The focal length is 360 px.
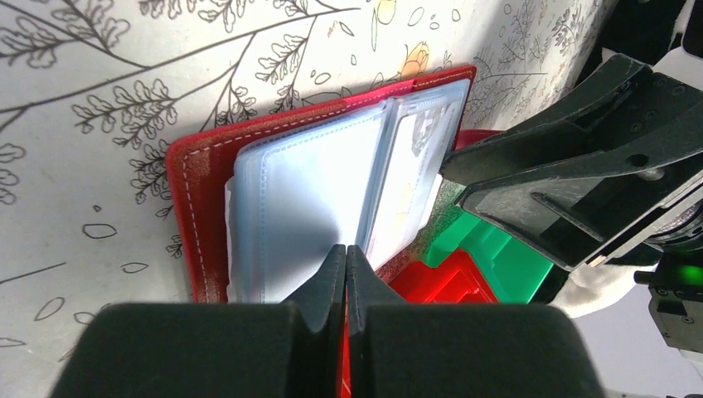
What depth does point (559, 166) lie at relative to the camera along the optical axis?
6.63 inches

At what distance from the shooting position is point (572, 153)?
209mm

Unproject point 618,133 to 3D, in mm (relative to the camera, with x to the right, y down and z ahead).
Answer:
(147, -39, 196)

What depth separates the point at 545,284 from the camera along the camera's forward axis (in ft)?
1.69

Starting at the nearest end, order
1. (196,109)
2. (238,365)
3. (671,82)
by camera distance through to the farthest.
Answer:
(238,365) → (196,109) → (671,82)

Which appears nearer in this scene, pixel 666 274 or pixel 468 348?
pixel 468 348

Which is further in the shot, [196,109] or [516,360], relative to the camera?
[196,109]

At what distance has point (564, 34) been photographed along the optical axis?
290 millimetres

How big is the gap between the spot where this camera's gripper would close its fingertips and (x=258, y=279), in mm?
45

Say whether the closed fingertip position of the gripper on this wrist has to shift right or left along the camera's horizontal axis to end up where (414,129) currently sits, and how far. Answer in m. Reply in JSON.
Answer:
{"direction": "right", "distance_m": 0.028}

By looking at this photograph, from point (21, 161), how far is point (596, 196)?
0.22 metres

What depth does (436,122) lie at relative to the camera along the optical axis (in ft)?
0.54

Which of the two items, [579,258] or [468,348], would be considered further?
[579,258]

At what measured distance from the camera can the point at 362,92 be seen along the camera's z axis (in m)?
0.13

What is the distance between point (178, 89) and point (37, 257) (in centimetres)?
4.5

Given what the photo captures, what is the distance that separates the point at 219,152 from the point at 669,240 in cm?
26.8

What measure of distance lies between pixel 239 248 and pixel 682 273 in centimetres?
30.3

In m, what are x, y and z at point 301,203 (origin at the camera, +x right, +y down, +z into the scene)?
(-0.017, 0.000, 0.114)

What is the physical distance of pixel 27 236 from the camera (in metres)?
0.07

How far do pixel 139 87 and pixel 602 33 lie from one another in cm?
47.5

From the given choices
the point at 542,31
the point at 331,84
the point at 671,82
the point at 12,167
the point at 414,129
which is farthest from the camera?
the point at 542,31

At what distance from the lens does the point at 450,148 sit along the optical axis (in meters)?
0.20

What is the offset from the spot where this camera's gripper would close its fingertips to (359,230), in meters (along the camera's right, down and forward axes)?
(0.005, -0.006, 0.008)

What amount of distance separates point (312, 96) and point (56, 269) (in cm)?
7.7

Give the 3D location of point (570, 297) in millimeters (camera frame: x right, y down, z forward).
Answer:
(328, 142, 532)

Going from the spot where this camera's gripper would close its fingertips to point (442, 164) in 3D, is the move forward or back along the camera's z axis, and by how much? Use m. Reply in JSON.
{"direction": "forward", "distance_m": 0.049}

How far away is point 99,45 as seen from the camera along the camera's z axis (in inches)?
2.50
